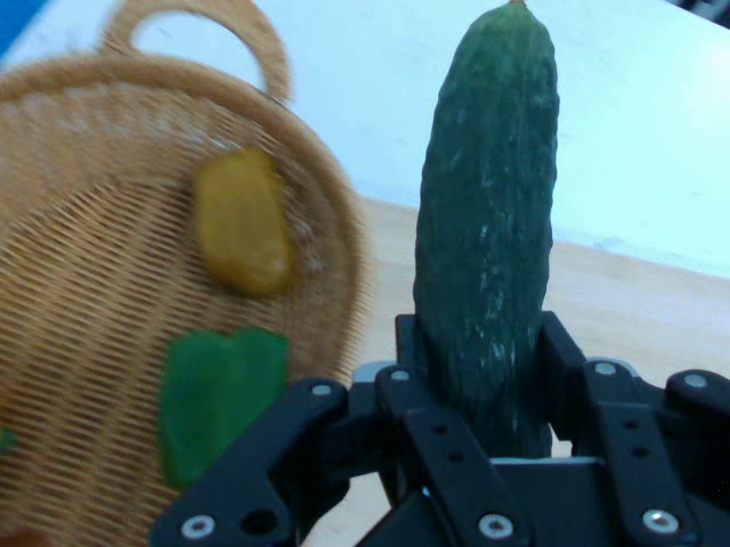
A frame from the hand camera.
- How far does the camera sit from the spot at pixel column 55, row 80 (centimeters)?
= 38.4
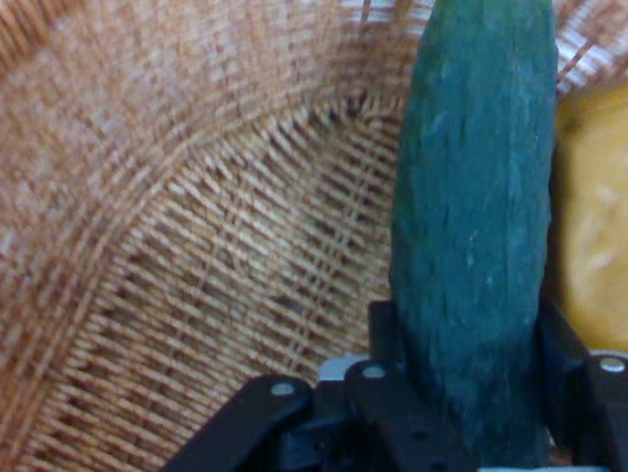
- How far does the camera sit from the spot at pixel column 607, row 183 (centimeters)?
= 21.0
